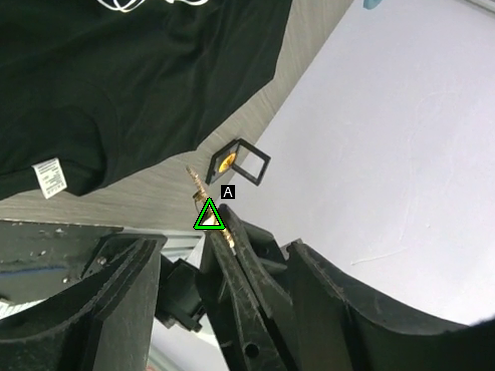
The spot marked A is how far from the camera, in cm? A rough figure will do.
19 cm
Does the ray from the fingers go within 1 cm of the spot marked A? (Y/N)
N
